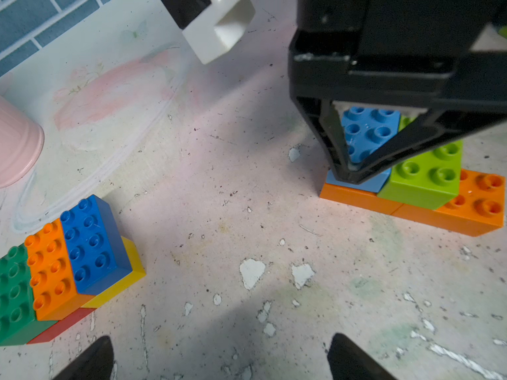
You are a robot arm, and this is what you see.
[INFO] alignment offset from the tool axis to the light blue brick seen at (367, 130) (centimetres): right: 8.7, up: 6.9
[INFO] axial distance tip to the lime brick seen at (422, 178) (centimetres): 5.4
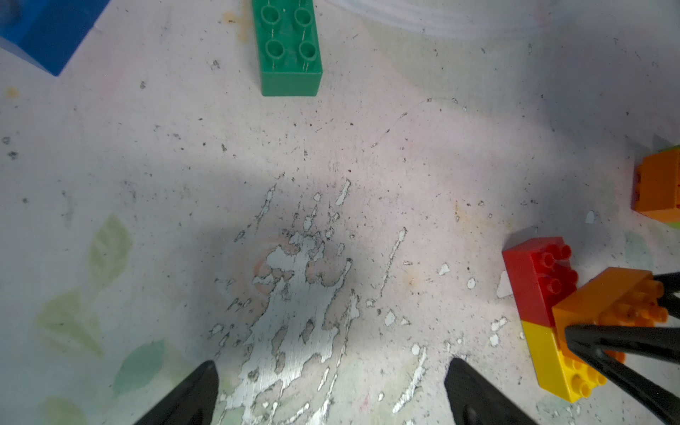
[INFO] alignment offset from the tool axis to the green brick seen at (290, 48) (centimetres): left: 2.1, up: 10.9
[INFO] axial distance tip to the green brick seen at (290, 48) (centimetres): 8.4
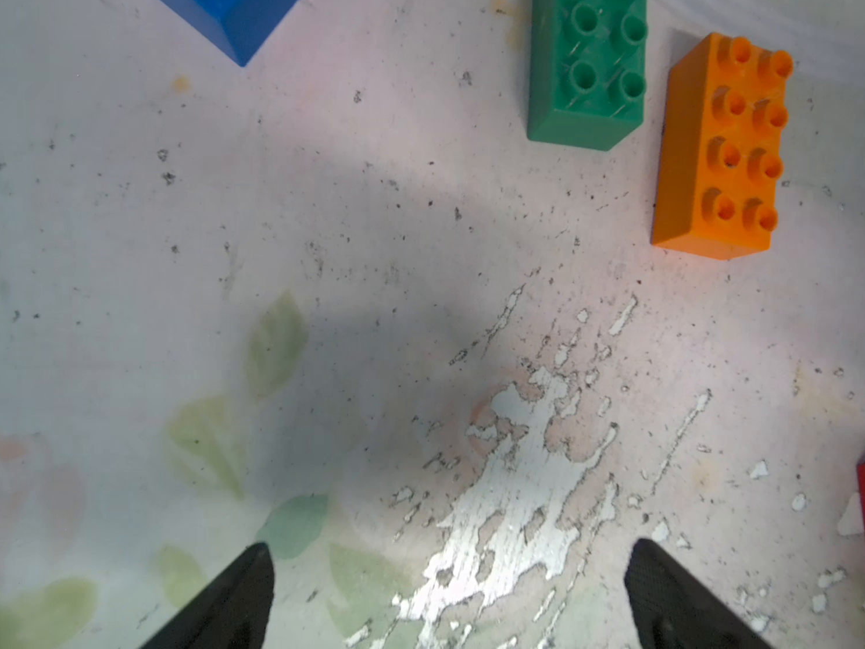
[INFO] alignment offset from the tool axis to the orange brick seen at (719, 144) (centimetres): right: 8.7, up: 7.9
[INFO] axial distance tip to the orange brick seen at (719, 144) (centimetres): 7.4
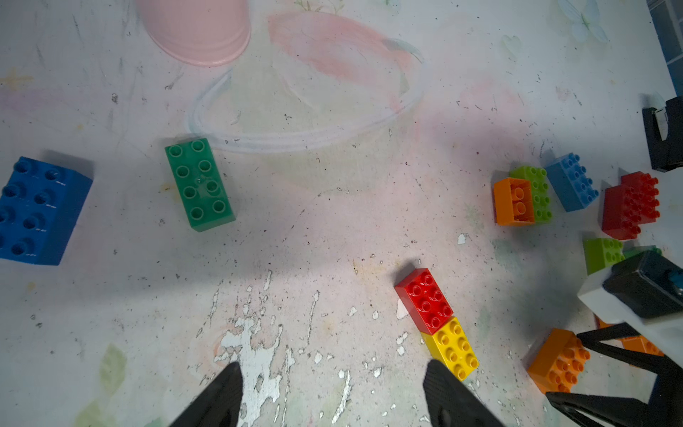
[INFO] alignment offset from the tool axis to the dark green brick (centimetres): left: 10.6, up: 3.1
[INFO] axial distance tip to the dark green brick (centimetres): 12.2
